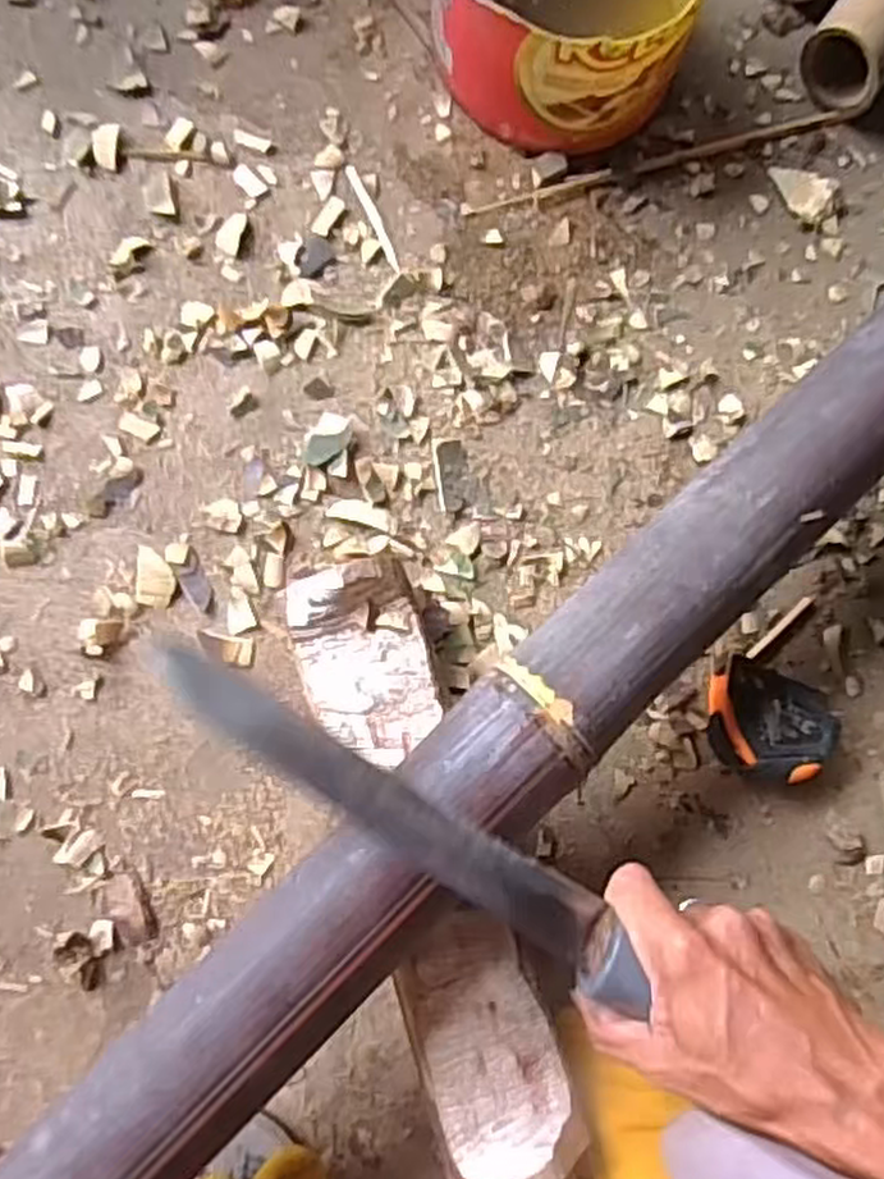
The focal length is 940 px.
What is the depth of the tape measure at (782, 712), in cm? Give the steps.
Endpoints: (707, 719), (839, 720)
True span ≈ 7.4 cm
Span in pixels = √((839 − 707)² + (720 − 719)²) = 132 px
Depth = focal length × true span ÷ span in pixels = 940 × 7.4 ÷ 132 = 52.7 cm
